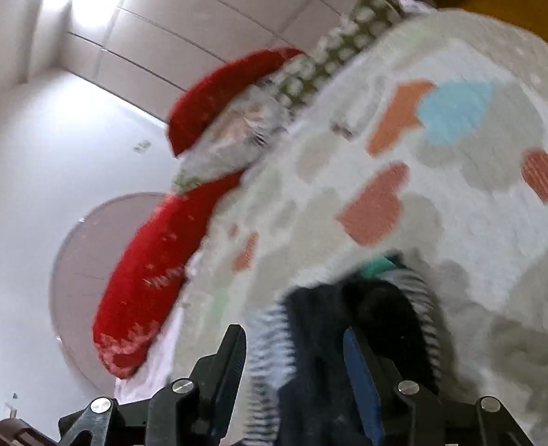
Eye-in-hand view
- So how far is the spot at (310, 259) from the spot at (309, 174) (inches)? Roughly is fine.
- 7in
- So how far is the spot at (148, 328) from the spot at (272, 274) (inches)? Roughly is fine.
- 30in
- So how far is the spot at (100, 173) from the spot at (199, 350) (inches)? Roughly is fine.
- 77in
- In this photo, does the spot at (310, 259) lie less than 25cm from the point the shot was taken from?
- no
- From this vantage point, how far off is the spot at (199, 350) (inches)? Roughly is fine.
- 19in
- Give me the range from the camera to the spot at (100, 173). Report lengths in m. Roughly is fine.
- 1.88m
